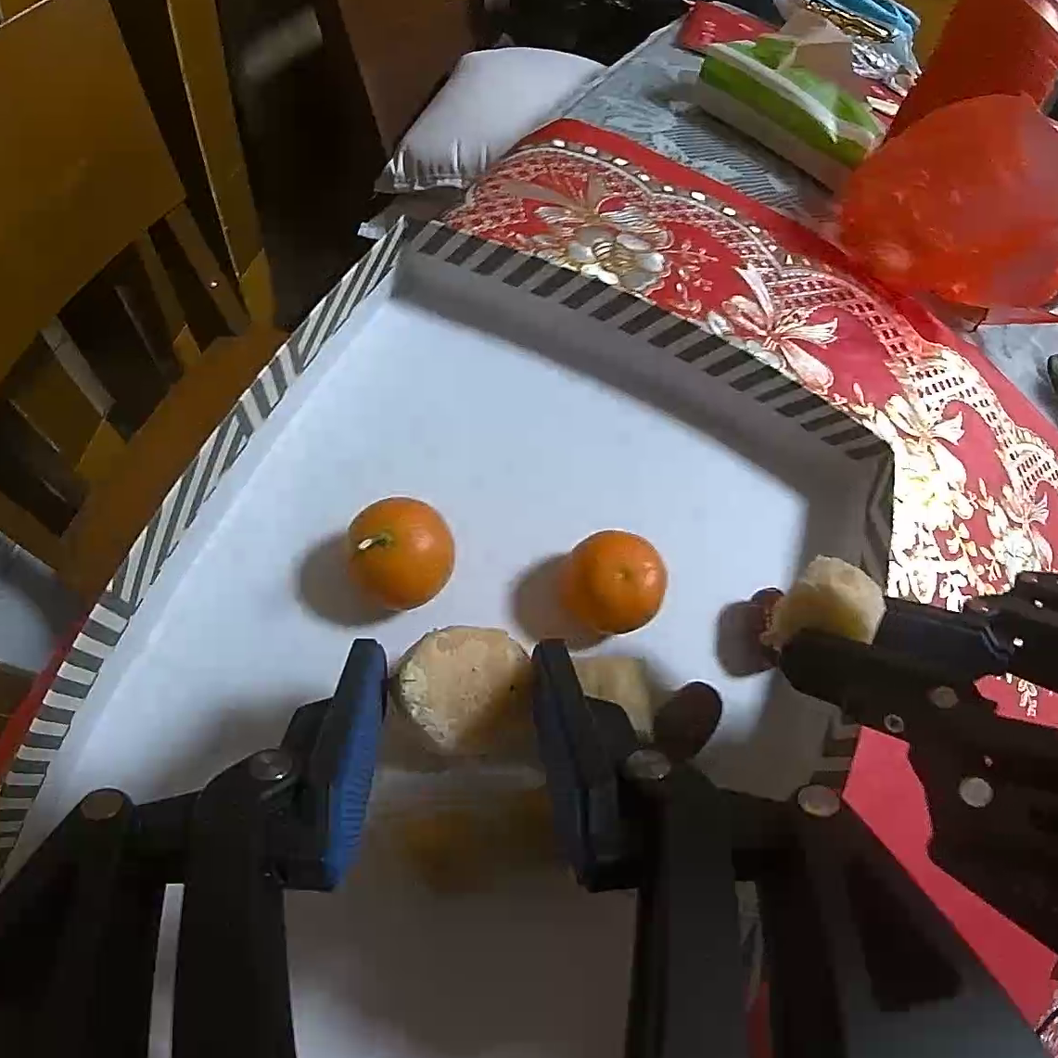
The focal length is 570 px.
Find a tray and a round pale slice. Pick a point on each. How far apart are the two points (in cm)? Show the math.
Tray: pixel (492, 384), depth ≈ 21.7 cm
Round pale slice: pixel (462, 685), depth ≈ 11.0 cm
Offset across the image ≈ 8.4 cm
Depth offset = 21.7 - 11.0 = 10.7 cm
Total distance = √(offset across the image² + depth offset²) = √(8.4² + 10.7²) = 13.6 cm
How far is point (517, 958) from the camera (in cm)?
13.4
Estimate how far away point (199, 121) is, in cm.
48.2
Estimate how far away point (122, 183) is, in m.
0.38
